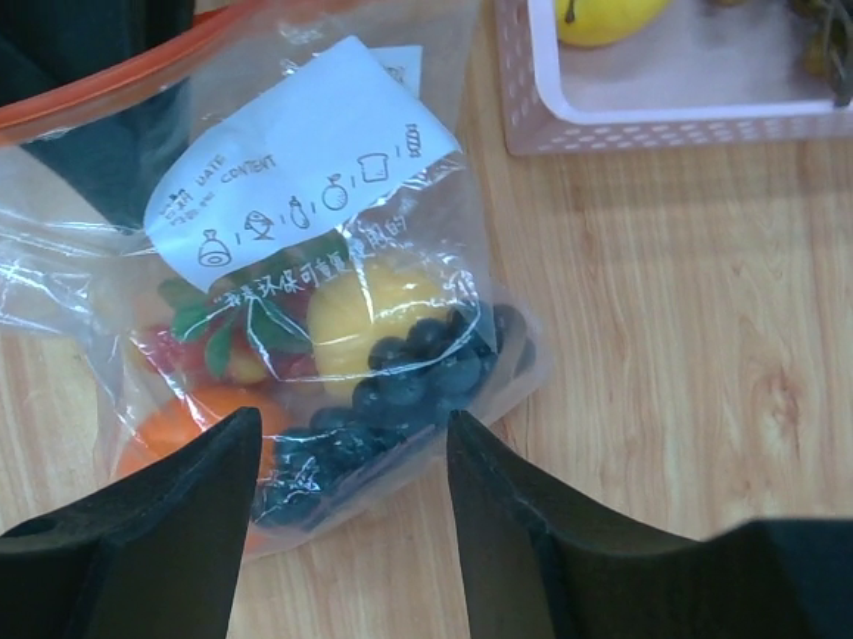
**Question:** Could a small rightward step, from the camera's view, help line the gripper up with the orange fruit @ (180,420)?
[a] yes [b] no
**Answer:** b

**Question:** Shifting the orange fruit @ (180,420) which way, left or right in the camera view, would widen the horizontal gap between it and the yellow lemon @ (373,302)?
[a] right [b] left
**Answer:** b

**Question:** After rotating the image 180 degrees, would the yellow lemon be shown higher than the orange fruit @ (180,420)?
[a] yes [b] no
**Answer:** b

